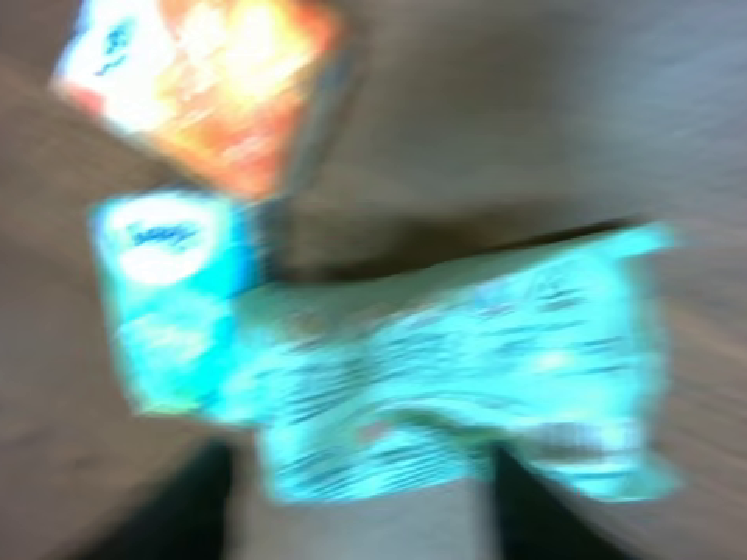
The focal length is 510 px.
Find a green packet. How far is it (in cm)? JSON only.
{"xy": [466, 355], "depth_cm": 13.1}
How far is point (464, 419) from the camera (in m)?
0.14
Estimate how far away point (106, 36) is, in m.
0.14
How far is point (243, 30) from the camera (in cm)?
12.0
